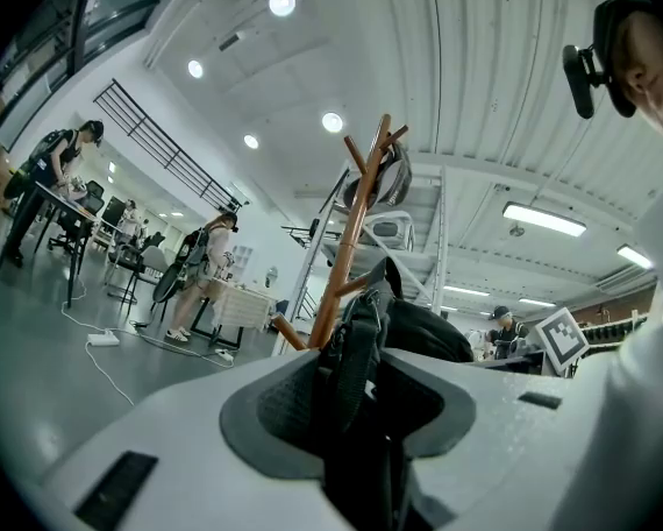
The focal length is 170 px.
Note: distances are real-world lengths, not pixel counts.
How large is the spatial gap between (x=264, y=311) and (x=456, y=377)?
2414 millimetres

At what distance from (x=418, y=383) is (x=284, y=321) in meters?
0.199

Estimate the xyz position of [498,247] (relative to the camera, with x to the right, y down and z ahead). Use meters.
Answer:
(2.910, -0.315, 2.318)

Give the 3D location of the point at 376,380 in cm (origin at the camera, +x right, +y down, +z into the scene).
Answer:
(2.4, 6.5, 8.6)

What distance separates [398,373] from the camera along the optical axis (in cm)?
7.1

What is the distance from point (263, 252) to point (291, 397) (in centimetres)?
515.5

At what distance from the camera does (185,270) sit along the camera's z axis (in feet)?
4.561

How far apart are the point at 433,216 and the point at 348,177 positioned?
0.585 m

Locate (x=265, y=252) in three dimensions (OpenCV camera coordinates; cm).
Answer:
(-186.9, -37.9, 483.9)

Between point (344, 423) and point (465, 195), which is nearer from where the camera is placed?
point (344, 423)

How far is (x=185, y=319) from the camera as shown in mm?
1461

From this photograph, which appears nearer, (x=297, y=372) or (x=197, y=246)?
(x=297, y=372)

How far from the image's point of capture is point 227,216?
1.830 m

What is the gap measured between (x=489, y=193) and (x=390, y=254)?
2.039 m

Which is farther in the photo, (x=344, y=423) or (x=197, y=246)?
(x=197, y=246)

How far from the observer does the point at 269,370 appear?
0.225 ft

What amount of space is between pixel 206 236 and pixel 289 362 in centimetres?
193.2

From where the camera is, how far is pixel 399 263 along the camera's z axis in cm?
67.7

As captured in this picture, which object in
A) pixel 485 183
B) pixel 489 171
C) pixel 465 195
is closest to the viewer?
pixel 489 171

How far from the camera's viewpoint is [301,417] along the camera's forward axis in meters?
0.076

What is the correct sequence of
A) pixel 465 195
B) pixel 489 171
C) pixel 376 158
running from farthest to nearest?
pixel 465 195 → pixel 489 171 → pixel 376 158

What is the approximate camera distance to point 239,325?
71.21 inches

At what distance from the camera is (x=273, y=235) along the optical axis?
5097mm
